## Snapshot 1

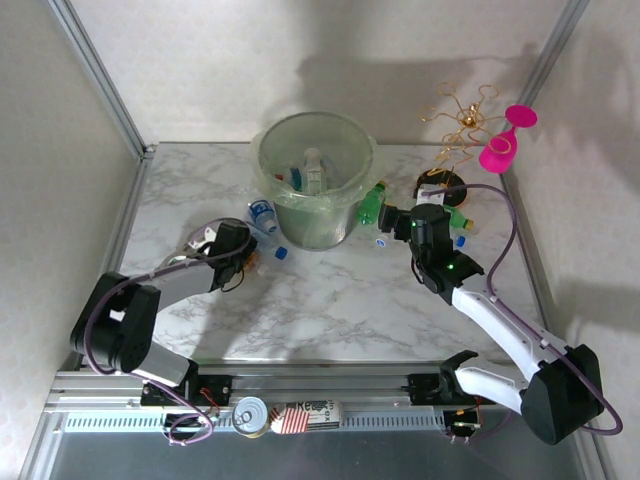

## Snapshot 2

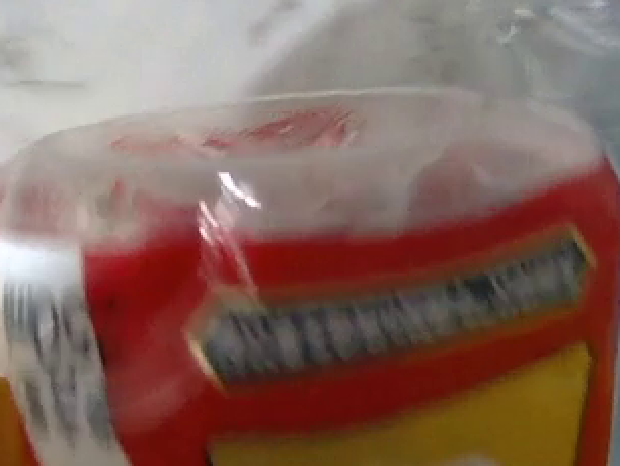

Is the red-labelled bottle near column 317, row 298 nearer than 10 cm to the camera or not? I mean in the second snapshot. Yes.
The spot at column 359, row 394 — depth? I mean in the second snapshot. 6 cm.
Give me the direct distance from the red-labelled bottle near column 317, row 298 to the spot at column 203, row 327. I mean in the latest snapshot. 1 cm.
